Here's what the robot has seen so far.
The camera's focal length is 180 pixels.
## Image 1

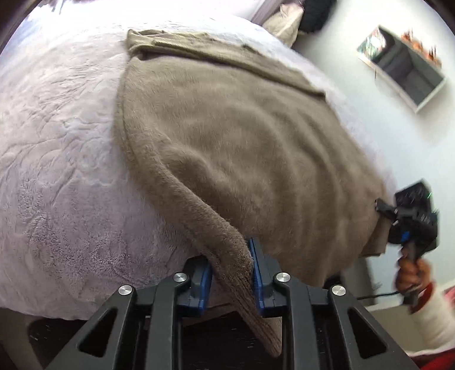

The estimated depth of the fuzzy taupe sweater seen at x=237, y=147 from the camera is 150 millimetres.
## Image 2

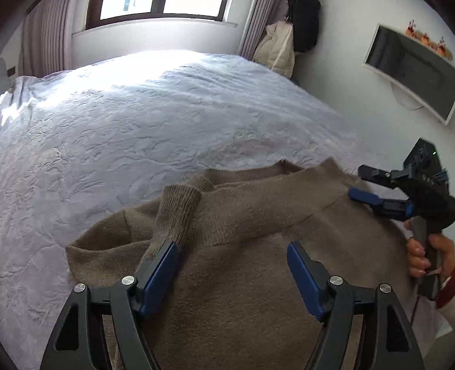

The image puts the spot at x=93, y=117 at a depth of 309 millimetres.
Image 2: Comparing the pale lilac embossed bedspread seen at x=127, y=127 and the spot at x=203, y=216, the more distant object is the pale lilac embossed bedspread seen at x=127, y=127.
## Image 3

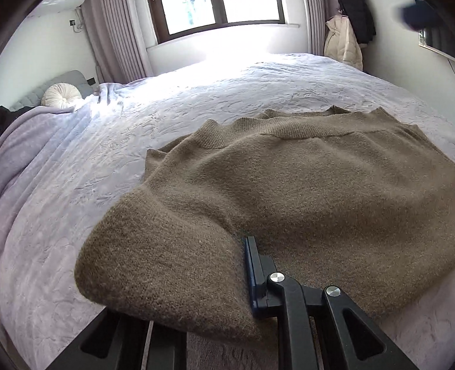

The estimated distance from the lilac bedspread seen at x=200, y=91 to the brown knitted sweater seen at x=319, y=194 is 493 millimetres.
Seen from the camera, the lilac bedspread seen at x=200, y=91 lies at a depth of 495 millimetres.
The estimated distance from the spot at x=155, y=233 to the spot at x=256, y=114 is 249 millimetres.
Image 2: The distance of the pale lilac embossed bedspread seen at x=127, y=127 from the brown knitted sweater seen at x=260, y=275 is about 322 millimetres.
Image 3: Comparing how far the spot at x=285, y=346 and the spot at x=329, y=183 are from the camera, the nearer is the spot at x=285, y=346.
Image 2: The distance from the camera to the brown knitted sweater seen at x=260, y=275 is 145 millimetres.
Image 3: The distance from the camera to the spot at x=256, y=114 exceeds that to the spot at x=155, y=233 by 194 millimetres.
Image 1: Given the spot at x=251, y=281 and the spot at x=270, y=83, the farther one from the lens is the spot at x=270, y=83.
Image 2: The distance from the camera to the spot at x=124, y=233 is 157 millimetres.
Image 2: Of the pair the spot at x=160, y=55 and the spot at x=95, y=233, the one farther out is the spot at x=160, y=55.
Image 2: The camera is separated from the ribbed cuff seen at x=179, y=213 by 162 millimetres.
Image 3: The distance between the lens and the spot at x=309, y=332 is 40 millimetres.
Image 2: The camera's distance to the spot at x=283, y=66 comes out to 1294 millimetres.
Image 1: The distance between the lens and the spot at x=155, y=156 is 108 millimetres.
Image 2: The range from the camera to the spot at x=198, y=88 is 457 millimetres.
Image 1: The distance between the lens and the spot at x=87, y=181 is 95 millimetres.
